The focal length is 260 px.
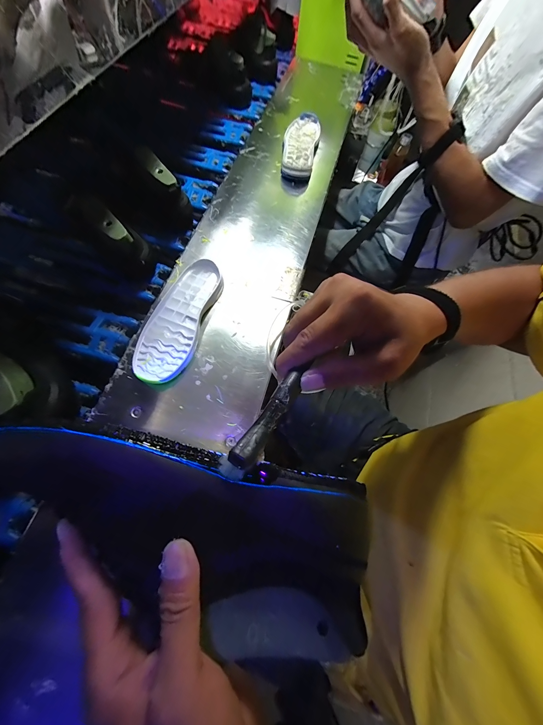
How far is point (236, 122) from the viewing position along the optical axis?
30.65 inches

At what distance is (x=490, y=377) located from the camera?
2.213 ft

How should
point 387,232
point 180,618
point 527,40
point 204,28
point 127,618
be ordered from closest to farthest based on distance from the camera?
point 180,618
point 127,618
point 527,40
point 387,232
point 204,28

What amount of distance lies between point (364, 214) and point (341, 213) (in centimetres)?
8.3

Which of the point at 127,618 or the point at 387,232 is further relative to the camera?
the point at 387,232

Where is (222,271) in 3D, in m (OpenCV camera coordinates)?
(-0.095, -0.174, 0.508)

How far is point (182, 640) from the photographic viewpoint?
0.135m

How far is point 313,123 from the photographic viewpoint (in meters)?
0.693

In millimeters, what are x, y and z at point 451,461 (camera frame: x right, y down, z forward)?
(184, 101, 269)

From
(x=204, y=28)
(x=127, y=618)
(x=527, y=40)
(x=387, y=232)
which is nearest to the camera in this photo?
(x=127, y=618)

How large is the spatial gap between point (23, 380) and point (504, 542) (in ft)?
1.781

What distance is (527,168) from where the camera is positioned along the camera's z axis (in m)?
0.402

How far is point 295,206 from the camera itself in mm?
603

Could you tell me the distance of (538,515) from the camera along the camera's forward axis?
184 millimetres

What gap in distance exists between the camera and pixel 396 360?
7.18 inches

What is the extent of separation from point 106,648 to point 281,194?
746 millimetres

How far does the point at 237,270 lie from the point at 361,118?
2.451 feet

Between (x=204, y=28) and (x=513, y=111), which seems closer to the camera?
(x=513, y=111)

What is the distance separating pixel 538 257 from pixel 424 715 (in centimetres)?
249.9

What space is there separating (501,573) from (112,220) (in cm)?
63.6

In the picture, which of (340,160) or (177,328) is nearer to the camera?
(177,328)

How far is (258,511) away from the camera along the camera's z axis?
0.163 m

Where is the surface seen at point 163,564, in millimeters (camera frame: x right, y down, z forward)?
(-63, 119, 155)
